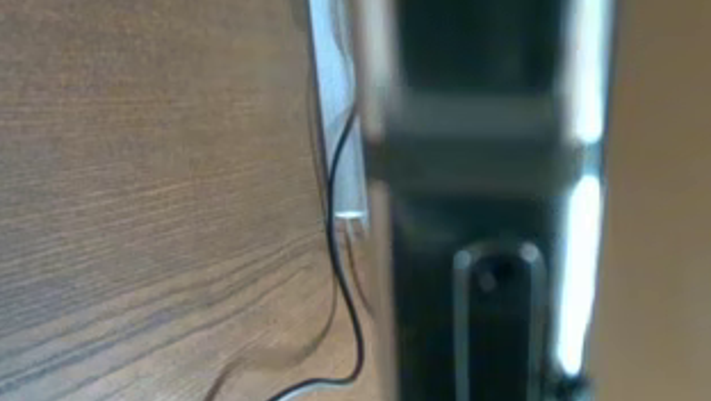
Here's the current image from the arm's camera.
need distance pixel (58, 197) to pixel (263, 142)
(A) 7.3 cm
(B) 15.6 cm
(B)
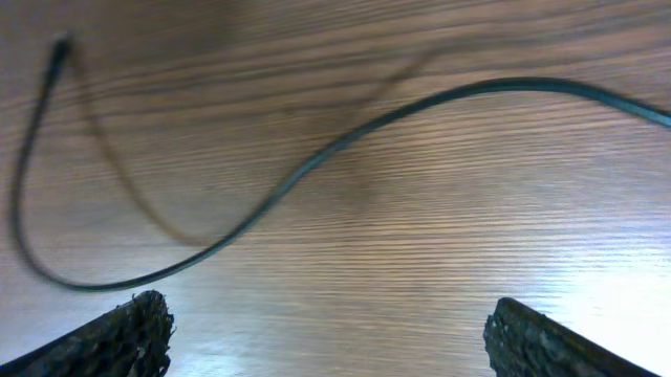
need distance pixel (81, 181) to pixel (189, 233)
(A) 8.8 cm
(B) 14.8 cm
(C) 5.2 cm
(A)
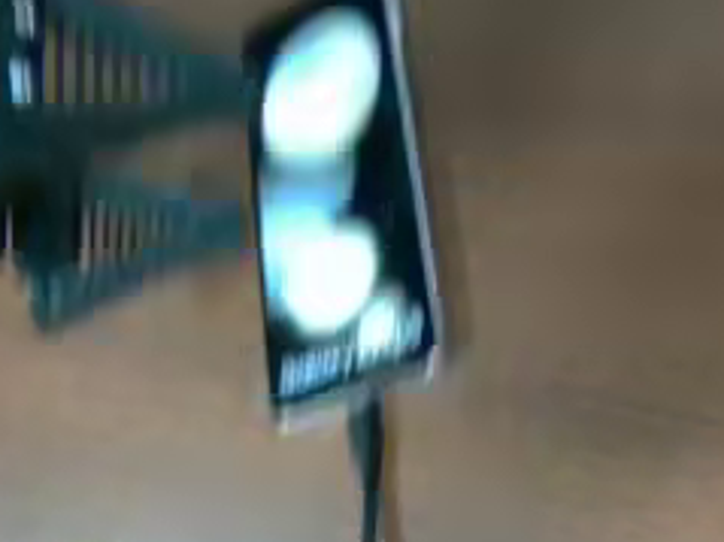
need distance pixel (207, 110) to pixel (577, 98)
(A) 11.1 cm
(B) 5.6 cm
(A)
